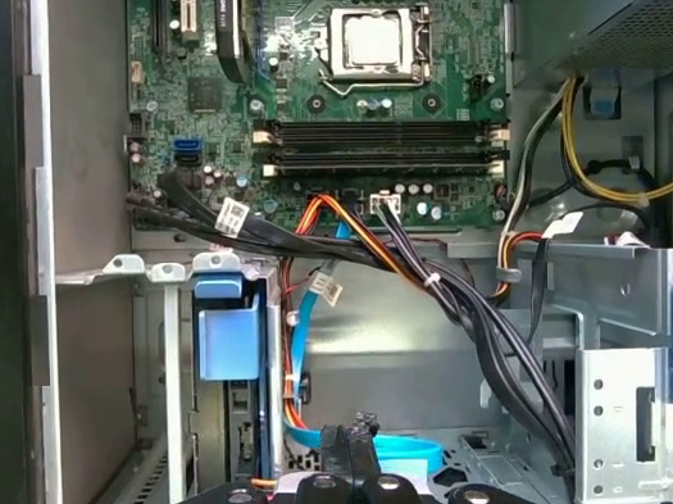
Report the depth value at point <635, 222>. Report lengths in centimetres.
Roughly 34.9 cm.

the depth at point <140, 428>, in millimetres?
Roughly 331 mm.

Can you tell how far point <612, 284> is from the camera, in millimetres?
Roughly 231 mm.

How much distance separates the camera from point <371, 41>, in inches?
Roughly 12.8 in.

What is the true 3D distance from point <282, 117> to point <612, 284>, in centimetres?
Roughly 21.1 cm.

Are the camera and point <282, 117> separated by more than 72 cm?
No.

